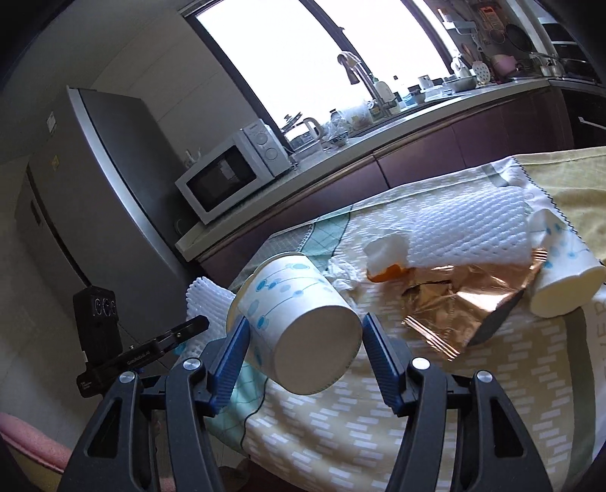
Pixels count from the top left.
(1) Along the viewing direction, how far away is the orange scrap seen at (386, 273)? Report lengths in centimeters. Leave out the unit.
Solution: 22.7
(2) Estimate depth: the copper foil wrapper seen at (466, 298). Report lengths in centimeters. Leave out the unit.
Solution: 13.3
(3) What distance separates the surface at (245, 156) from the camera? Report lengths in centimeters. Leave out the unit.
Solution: 80.3
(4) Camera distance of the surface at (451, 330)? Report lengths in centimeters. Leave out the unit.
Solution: 13.1
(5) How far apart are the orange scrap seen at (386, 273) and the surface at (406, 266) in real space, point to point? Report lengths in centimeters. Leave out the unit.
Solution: 2.2
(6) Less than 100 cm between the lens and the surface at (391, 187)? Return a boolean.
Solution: true
